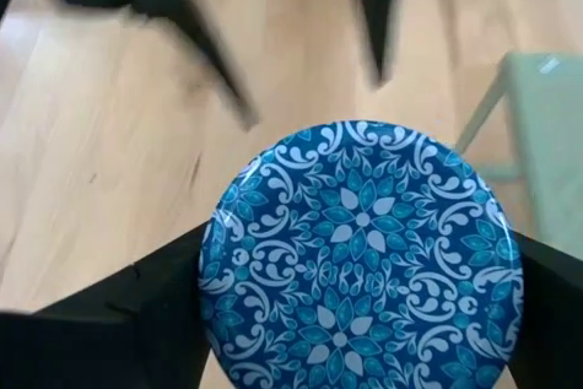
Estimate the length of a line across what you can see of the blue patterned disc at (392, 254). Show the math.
Physical size ≈ 6.2 cm
Opposite edges: (200, 254), (519, 254)
Apparent size = 519 - 200 = 319 px
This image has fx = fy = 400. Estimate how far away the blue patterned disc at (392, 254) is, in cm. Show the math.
Depth = focal length * physical size / apparent size = 400 * 6.2 / 319 = 7.8 cm
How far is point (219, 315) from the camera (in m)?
0.076
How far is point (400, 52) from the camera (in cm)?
41.2
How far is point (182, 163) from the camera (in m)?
0.352
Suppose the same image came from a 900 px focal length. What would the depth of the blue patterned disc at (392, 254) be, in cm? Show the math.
Depth = focal length * physical size / apparent size = 900 * 6.2 / 319 = 17.5 cm
